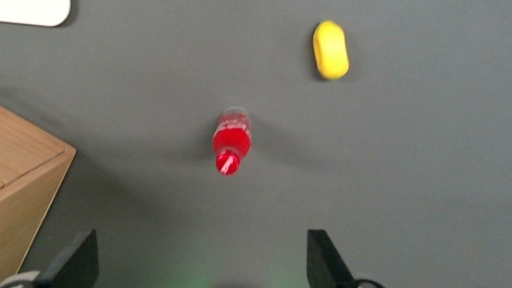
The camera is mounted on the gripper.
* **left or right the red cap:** right
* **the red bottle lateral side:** right
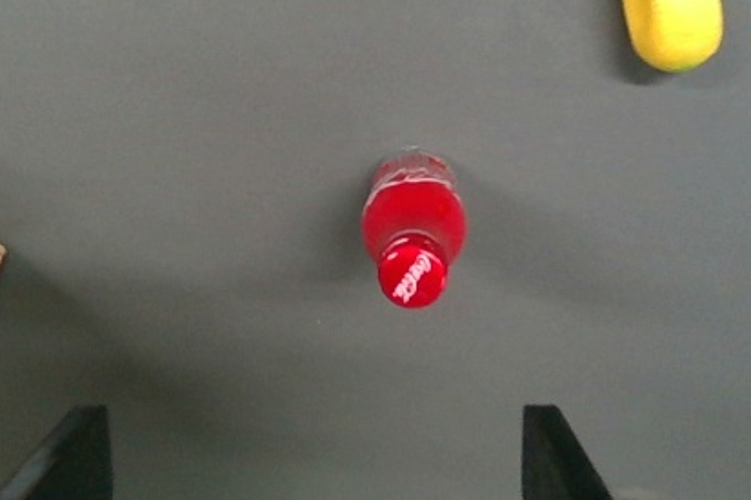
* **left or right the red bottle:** right
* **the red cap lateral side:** right
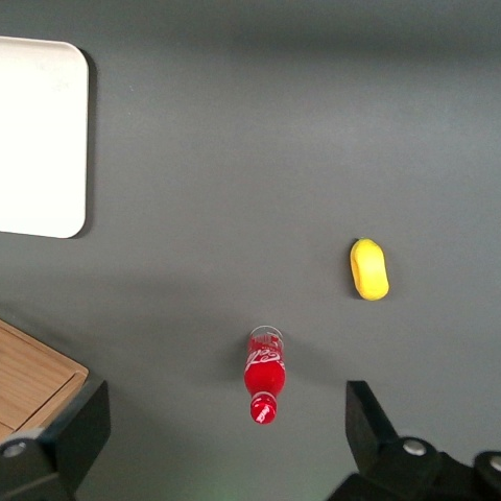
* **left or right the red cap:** right
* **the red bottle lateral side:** right
